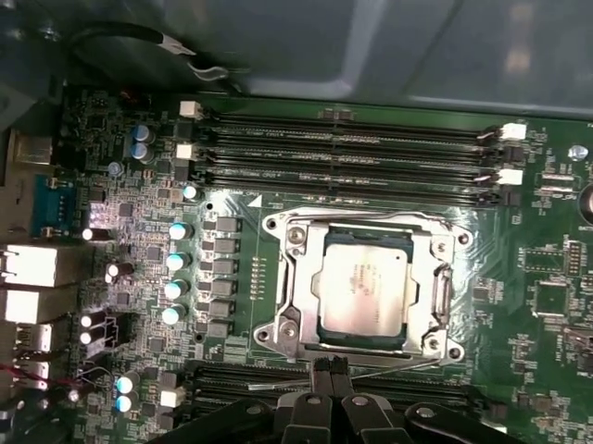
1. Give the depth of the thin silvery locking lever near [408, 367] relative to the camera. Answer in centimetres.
18
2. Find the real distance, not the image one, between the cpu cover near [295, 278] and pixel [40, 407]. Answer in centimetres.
14
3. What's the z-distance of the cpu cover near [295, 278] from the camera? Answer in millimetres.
177
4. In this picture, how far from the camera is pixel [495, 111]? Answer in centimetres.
18
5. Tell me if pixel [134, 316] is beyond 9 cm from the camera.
Yep.
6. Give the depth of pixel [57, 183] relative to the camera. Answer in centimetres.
18
